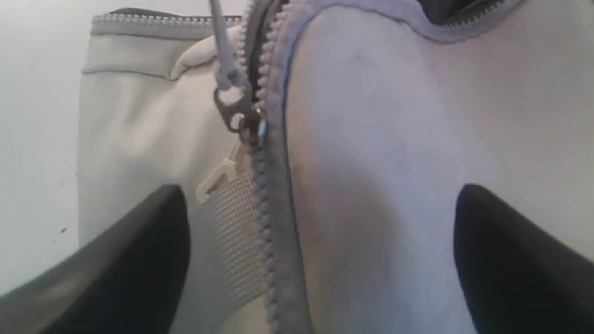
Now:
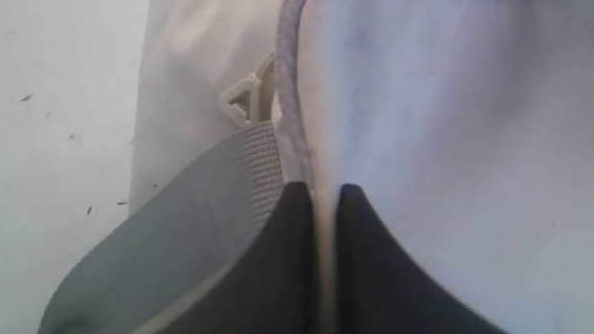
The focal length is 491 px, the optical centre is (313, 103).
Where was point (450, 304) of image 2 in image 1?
on the gripper
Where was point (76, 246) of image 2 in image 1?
out of view
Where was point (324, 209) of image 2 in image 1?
moved
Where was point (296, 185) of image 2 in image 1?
moved
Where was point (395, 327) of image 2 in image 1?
on the gripper
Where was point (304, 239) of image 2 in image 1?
on the gripper
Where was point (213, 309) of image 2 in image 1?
on the gripper
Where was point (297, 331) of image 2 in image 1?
on the gripper
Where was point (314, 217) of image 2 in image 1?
on the gripper
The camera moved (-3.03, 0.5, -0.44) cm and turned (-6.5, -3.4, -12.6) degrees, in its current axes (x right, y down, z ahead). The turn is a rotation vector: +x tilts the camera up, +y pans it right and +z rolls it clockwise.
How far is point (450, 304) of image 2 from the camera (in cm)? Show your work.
In image 1: it moves with the camera, so can't triangulate
Depth by eye: about 7.0 cm
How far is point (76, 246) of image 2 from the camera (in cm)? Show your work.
In image 1: out of view, so can't triangulate
Depth by eye: about 24.5 cm
